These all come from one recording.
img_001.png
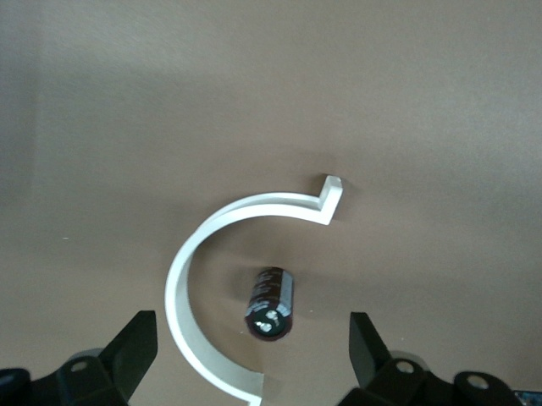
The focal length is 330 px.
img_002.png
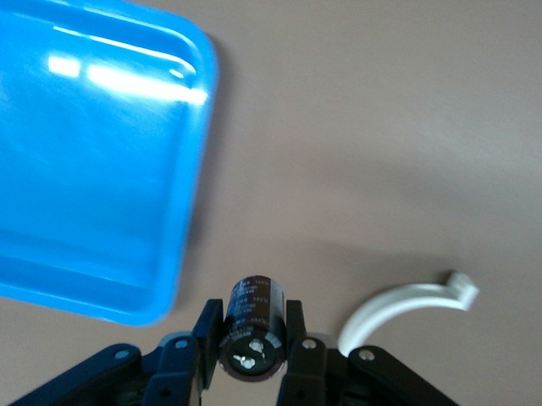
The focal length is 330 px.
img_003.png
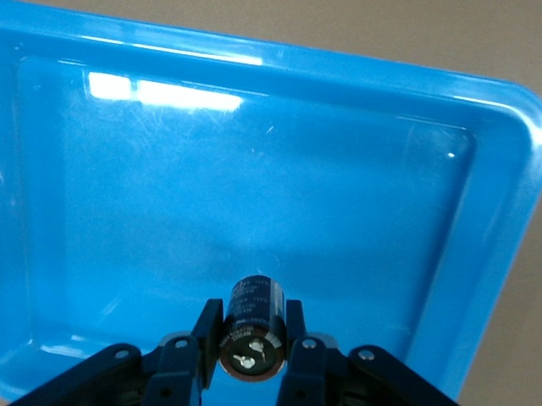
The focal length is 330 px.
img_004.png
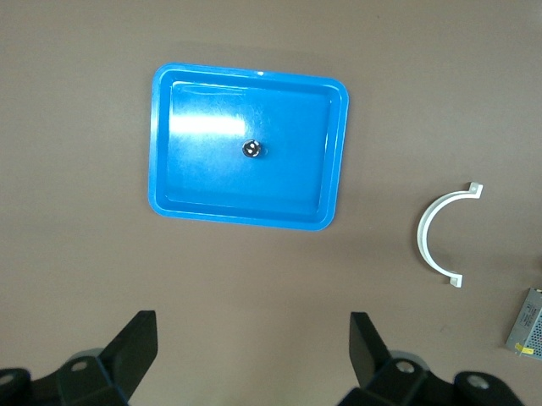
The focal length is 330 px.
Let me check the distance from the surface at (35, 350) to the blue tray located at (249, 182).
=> about 55.4 centimetres
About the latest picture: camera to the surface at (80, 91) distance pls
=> about 57.7 centimetres
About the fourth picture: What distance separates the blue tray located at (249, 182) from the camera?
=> about 60.4 centimetres
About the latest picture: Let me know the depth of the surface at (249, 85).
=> about 56.4 centimetres
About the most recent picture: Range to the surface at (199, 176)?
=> about 60.2 centimetres
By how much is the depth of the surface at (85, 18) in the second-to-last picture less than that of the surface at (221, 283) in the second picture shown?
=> 16.3 centimetres
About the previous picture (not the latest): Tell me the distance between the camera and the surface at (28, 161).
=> about 21.2 centimetres
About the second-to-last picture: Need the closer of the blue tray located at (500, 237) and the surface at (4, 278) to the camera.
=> the blue tray located at (500, 237)
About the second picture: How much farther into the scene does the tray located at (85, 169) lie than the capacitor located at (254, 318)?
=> about 15.3 centimetres
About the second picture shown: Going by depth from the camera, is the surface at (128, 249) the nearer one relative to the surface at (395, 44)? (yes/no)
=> no
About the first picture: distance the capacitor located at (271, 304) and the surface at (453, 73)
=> about 17.4 centimetres
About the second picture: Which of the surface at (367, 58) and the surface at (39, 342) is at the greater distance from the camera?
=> the surface at (39, 342)
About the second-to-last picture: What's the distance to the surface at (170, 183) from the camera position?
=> about 21.1 centimetres
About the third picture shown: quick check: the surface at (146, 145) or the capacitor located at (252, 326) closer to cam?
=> the capacitor located at (252, 326)
